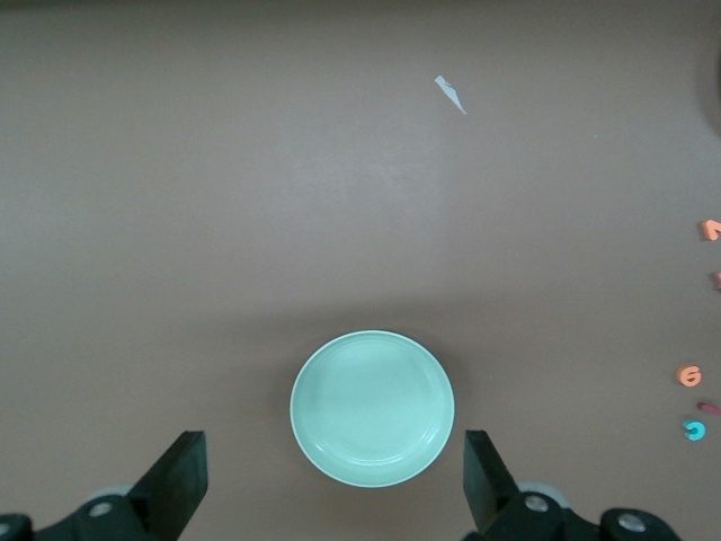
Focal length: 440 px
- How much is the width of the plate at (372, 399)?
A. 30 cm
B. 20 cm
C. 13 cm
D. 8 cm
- B
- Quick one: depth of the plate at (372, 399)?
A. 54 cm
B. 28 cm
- A
